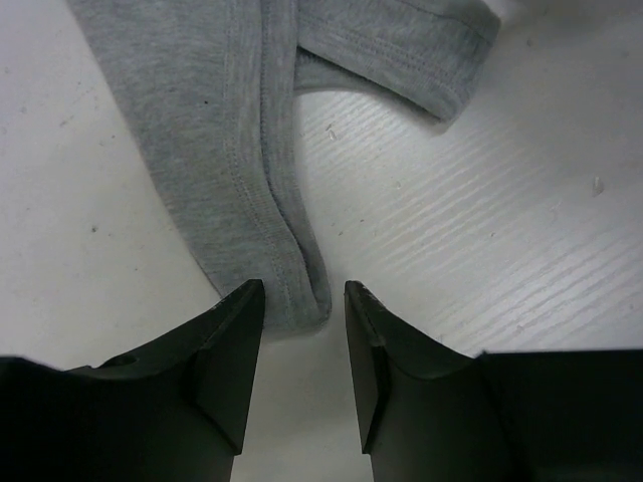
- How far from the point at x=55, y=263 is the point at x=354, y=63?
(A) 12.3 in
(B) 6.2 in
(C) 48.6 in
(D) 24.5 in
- (B) 6.2 in
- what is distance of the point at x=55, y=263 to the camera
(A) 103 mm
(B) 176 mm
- (B) 176 mm
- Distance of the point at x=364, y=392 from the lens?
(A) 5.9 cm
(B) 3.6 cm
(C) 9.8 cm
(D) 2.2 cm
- (C) 9.8 cm
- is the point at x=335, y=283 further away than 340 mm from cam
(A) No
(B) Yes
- (A) No
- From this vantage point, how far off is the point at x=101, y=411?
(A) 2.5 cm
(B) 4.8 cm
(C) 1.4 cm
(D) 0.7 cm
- (B) 4.8 cm
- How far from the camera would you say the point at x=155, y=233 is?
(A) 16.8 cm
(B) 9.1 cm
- (A) 16.8 cm
